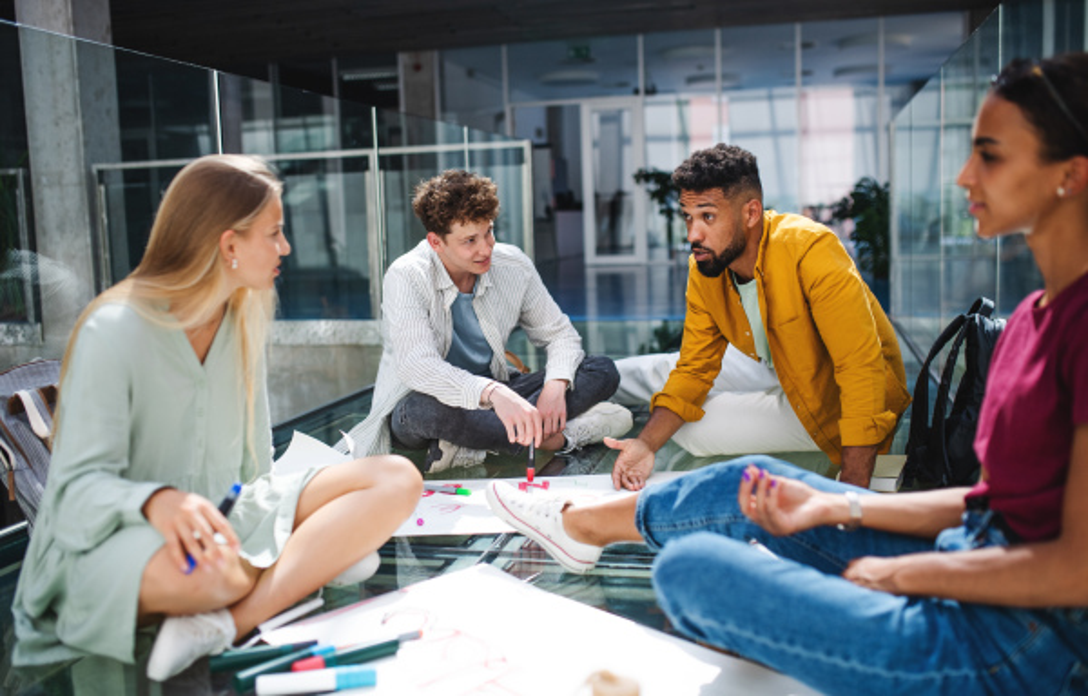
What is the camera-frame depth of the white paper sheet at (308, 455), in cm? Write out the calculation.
Edge pixels: (275, 460), (351, 459)
True size parallel to the image plane ≈ 24.3 cm
Apparent size = sqrt((351 - 275)^2 + (460 - 459)^2) = 76 px
Focal length ≈ 920 px
Depth = focal length * true size / apparent size = 920 * 24.3 / 76 = 294.2 cm
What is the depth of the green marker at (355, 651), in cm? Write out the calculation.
Edge pixels: (290, 669), (420, 637)
True size parallel to the image plane ≈ 25.2 cm
Apparent size = sqrt((420 - 290)^2 + (669 - 637)^2) = 134 px
Depth = focal length * true size / apparent size = 920 * 25.2 / 134 = 173.0 cm
